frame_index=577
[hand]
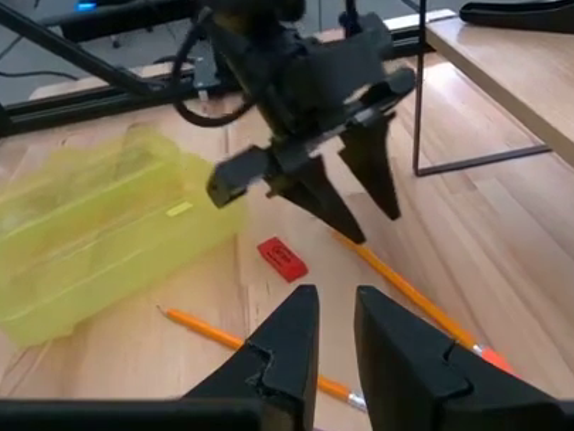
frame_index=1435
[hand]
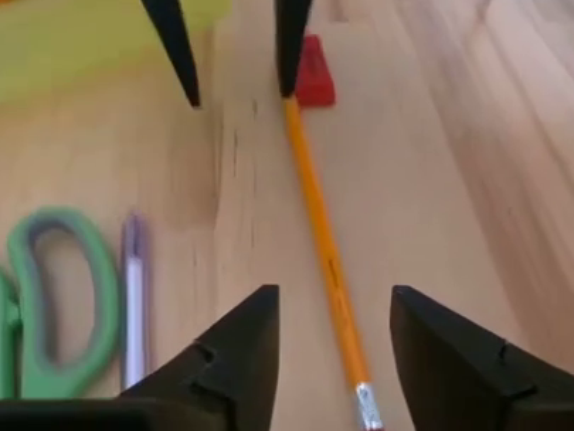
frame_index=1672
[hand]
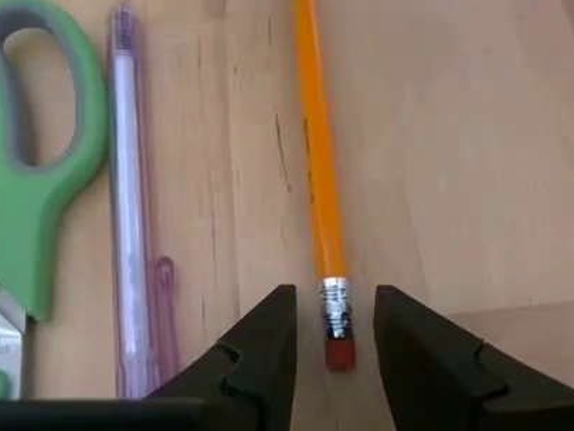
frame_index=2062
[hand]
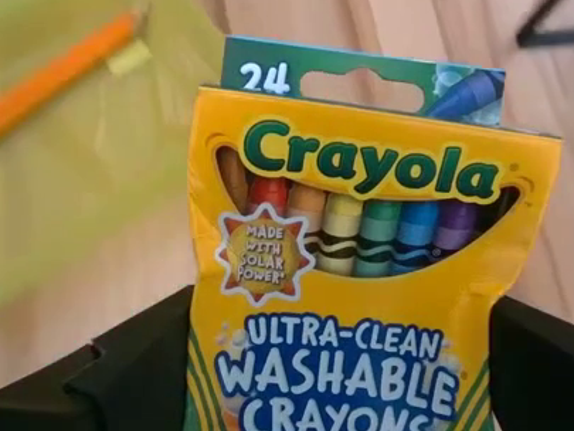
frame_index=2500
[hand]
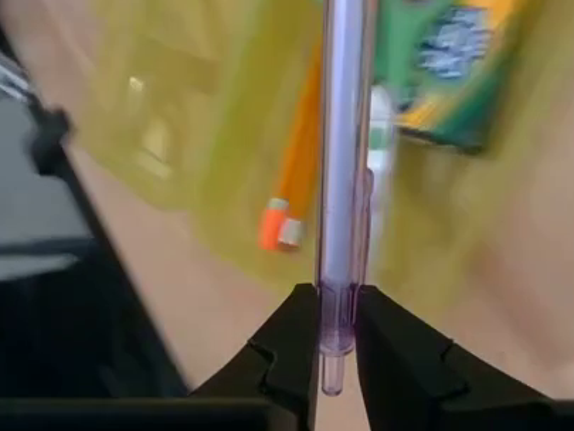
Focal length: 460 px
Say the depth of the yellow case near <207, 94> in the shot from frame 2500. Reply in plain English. I'd estimate 28.3 cm.
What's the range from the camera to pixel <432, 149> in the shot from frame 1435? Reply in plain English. Estimated at 21.3 cm.
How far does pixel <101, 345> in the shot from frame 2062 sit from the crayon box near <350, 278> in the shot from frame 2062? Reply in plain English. 4.4 cm or so.
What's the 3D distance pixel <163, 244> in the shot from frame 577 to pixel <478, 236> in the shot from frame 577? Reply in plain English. It's about 25.9 cm.
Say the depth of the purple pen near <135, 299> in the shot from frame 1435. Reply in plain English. Depth: 16.6 cm.
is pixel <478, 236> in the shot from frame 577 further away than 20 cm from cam yes
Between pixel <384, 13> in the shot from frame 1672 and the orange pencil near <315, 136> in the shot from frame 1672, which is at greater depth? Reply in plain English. It would be pixel <384, 13> in the shot from frame 1672.
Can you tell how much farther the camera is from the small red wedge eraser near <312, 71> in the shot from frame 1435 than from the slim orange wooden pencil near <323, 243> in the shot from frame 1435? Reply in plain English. 5.4 cm, approximately.
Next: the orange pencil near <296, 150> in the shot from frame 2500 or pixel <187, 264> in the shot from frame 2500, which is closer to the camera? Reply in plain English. Looks like the orange pencil near <296, 150> in the shot from frame 2500.
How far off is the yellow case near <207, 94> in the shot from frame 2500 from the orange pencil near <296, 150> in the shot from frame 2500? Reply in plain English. That's roughly 7.8 cm.
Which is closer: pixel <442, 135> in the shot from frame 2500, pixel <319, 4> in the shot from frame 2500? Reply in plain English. Should be pixel <442, 135> in the shot from frame 2500.
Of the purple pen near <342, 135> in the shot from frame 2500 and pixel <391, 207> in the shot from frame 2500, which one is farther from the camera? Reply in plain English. The farther one is pixel <391, 207> in the shot from frame 2500.
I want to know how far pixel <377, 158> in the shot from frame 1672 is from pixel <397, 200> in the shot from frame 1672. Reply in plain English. 1.4 cm or so.
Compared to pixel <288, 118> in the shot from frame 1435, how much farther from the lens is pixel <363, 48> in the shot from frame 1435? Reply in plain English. Just about 3.6 cm.
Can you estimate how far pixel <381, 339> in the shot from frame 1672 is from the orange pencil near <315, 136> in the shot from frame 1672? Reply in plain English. approx 5.7 cm
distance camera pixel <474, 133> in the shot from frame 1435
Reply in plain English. That's 22.0 cm.
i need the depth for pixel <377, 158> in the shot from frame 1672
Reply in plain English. Pixel <377, 158> in the shot from frame 1672 sits about 12.5 cm away.
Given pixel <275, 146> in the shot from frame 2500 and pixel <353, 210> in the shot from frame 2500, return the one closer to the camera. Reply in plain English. The closer one is pixel <353, 210> in the shot from frame 2500.
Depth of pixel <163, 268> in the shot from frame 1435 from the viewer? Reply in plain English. About 17.6 cm from the camera.
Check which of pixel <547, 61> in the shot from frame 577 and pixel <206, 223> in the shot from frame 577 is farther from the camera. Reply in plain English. That would be pixel <206, 223> in the shot from frame 577.
